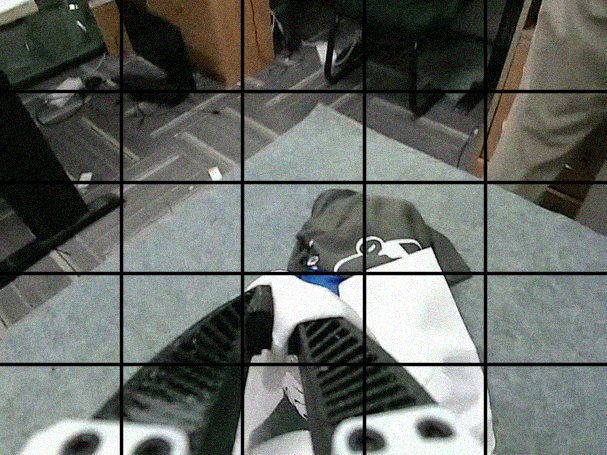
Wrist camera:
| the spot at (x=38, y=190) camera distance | 4ft |
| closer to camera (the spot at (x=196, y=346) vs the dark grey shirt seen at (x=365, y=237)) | the spot at (x=196, y=346) |
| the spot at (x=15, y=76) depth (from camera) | 7ft |
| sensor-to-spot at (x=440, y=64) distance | 6ft |
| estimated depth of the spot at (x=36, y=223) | 4ft |
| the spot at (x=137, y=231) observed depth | 5ft |
